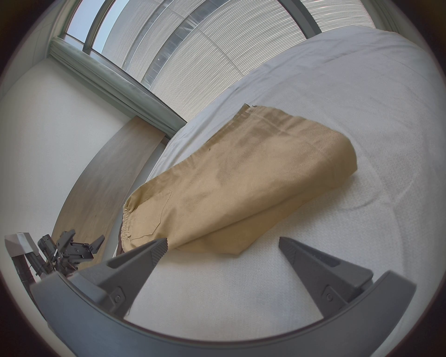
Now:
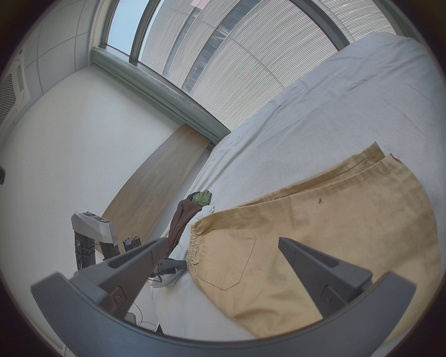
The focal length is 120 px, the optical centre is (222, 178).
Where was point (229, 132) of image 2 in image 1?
[186, 123]
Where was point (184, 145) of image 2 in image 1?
[135, 140]
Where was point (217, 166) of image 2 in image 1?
[167, 162]
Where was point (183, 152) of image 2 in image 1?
[134, 148]
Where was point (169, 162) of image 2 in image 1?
[117, 161]
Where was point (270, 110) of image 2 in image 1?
[228, 95]
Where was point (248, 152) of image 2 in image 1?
[197, 142]
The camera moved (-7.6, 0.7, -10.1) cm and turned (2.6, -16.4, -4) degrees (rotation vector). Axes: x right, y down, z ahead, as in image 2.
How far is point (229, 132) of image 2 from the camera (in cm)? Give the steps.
In image 1: (186, 123)
Lens distortion: too large to triangulate
Depth by eye ≈ 128.1 cm
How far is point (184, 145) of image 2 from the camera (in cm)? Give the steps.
In image 1: (135, 140)
Lens distortion: too large to triangulate
Depth by eye ≈ 122.7 cm
